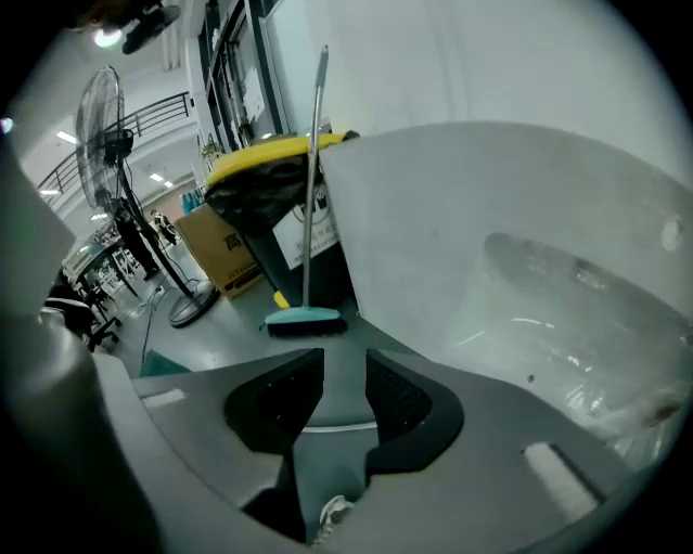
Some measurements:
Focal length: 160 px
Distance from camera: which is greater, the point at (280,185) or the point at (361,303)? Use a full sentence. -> Between the point at (280,185) and the point at (361,303), the more distant from the lens is the point at (361,303).
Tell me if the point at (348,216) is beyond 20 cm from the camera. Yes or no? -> Yes
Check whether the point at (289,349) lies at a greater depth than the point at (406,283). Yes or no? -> Yes
